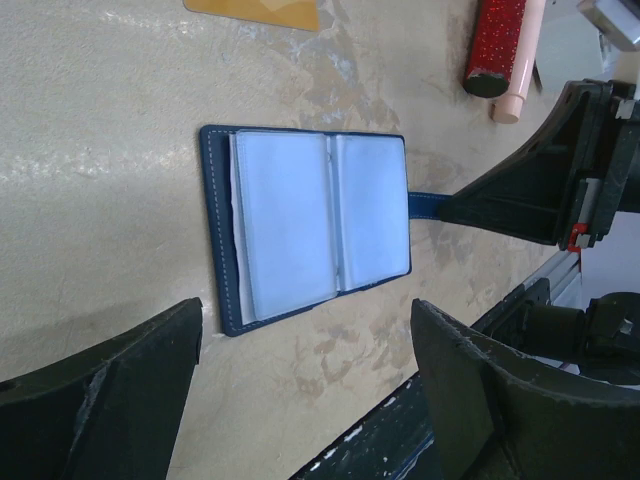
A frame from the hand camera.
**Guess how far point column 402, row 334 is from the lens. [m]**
The camera is 0.310 m from point column 402, row 334.

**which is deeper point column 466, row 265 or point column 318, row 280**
Point column 466, row 265 is farther.

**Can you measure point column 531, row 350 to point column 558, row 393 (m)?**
Just about 0.446 m.

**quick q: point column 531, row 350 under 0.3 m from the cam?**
No

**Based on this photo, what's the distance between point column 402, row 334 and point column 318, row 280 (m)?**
It comes to 0.117 m.

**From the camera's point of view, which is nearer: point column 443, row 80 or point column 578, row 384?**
Going with point column 578, row 384.

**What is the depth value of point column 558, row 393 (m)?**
It's about 0.064 m away.

